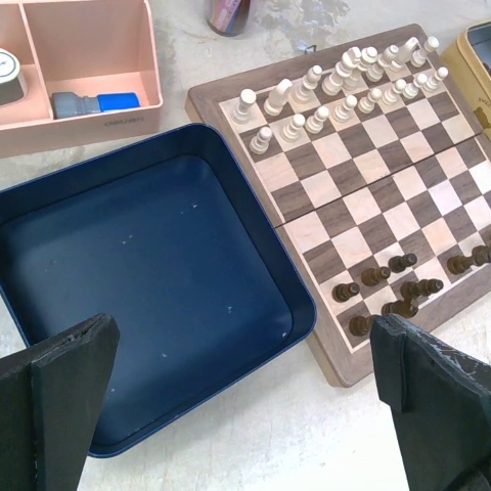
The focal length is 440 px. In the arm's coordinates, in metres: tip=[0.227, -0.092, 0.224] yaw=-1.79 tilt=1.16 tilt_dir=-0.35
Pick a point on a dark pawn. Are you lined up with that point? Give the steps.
Dark pawn: at (402, 261)
Spot straight below the gripper: (179, 360)
Offset right in the image ≈ 0.183 m
Offset up in the image ≈ 0.087 m
Image right, in the arm's axes = (cos(yaw), sin(yaw)) = (cos(-1.79), sin(-1.79)) = (-0.217, -0.976)
Image up, in the arm's axes = (-sin(yaw), cos(yaw)) = (0.976, -0.217)
Move = offset right × image right + offset up × image up = 0.183 × (-0.217, -0.976) + 0.087 × (0.976, -0.217) = (0.045, -0.197) m
New position = tip + move = (0.227, -0.092) + (0.045, -0.197) = (0.272, -0.289) m
Distance to move = √(0.045² + (-0.197)²) = 0.202 m
Lined up (within 0.02 m)? 0.202 ≥ 0.02, so no
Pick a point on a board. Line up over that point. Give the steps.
Board: at (388, 186)
Spot straight below the gripper: (179, 360)
Offset right in the image ≈ 0.180 m
Offset up in the image ≈ 0.162 m
Image right, in the arm's axes = (cos(yaw), sin(yaw)) = (cos(-1.79), sin(-1.79)) = (-0.217, -0.976)
Image up, in the arm's axes = (-sin(yaw), cos(yaw)) = (0.976, -0.217)
Move = offset right × image right + offset up × image up = 0.180 × (-0.217, -0.976) + 0.162 × (0.976, -0.217) = (0.119, -0.211) m
New position = tip + move = (0.227, -0.092) + (0.119, -0.211) = (0.346, -0.303) m
Distance to move = √(0.119² + (-0.211)²) = 0.242 m
Lined up to begin with (within 0.02 m)? 0.242 ≥ 0.02, so no
